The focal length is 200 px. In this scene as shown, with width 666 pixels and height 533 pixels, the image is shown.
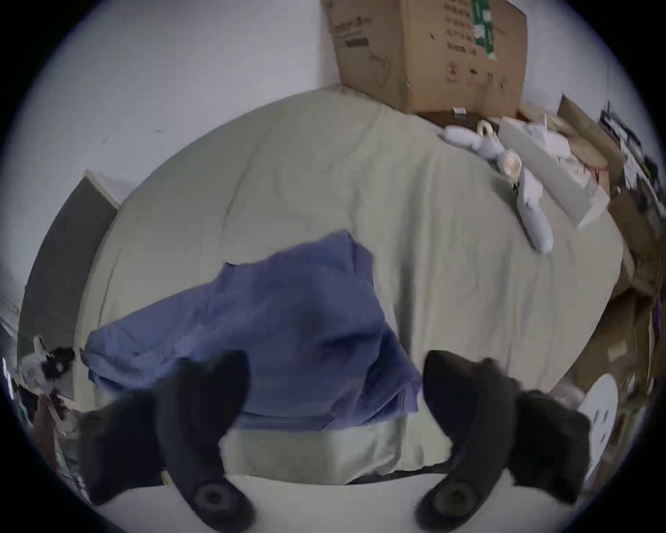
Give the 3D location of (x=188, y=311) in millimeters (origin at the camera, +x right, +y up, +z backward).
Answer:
(-181, -56, -201)

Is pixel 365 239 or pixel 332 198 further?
pixel 332 198

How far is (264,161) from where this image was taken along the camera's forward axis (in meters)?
0.339

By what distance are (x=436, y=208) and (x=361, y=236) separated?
0.348 feet

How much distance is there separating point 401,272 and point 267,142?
42.6 centimetres

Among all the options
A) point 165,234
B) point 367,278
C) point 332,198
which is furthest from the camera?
point 165,234

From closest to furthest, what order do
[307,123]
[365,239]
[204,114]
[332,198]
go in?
[365,239] < [332,198] < [307,123] < [204,114]

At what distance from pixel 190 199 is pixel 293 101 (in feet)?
1.895

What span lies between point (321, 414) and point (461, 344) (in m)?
0.141

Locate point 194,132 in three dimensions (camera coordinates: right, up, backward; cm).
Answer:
(-68.6, 66.8, -66.4)

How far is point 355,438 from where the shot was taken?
0.123 m

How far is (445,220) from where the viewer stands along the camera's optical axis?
20.8cm

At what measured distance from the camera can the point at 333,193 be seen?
25.6 centimetres

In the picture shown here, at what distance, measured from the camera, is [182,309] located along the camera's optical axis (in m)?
0.205

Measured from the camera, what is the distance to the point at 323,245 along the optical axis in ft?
0.684

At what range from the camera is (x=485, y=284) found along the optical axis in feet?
0.539

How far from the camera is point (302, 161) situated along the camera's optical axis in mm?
311

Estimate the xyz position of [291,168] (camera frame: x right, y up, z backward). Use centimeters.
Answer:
(-7.2, 16.9, -30.7)

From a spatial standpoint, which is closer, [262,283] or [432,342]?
[432,342]

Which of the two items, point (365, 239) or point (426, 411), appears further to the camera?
point (365, 239)

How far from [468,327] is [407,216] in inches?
5.55

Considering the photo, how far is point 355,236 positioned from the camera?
0.218 m

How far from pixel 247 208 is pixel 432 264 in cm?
26.1
